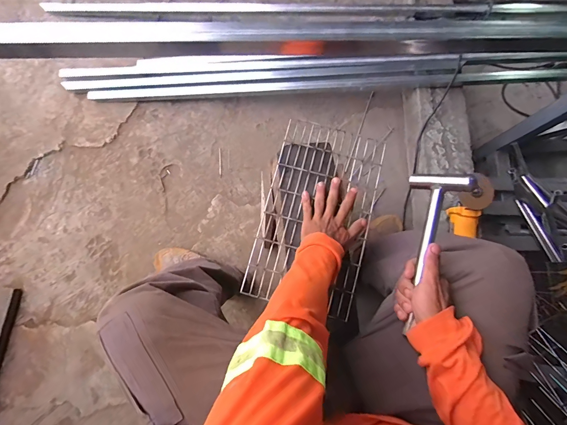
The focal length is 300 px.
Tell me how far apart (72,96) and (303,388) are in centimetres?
118.7

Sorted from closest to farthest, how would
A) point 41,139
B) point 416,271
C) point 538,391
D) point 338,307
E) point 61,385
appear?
point 416,271, point 338,307, point 538,391, point 61,385, point 41,139

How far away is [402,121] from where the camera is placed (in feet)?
3.185

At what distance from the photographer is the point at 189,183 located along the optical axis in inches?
37.58

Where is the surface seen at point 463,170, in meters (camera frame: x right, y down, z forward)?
(0.525, -0.122, 0.885)

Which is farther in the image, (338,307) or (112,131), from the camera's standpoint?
(112,131)

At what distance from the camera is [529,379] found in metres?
0.766

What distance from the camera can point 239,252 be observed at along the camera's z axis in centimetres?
91.8

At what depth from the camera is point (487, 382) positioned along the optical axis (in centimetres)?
37.5

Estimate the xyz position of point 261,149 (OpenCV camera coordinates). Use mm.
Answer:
(-73, -207, 990)

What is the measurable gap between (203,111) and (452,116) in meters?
0.785

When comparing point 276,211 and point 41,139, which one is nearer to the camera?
point 276,211

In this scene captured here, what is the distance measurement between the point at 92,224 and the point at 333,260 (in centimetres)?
79.5

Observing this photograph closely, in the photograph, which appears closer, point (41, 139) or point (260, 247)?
point (260, 247)

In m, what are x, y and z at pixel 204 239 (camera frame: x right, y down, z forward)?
(-0.238, 0.081, 0.907)

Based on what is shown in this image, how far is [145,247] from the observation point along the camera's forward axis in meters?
0.914

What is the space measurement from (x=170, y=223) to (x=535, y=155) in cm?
148.1

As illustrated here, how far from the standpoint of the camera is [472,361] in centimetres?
38.2

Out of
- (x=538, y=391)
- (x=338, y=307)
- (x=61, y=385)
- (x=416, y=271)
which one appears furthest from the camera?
(x=61, y=385)

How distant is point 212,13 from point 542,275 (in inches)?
50.43

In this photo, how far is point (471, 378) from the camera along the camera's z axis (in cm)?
37.2

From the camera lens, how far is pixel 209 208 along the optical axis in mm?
937

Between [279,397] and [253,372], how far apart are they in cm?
2.8
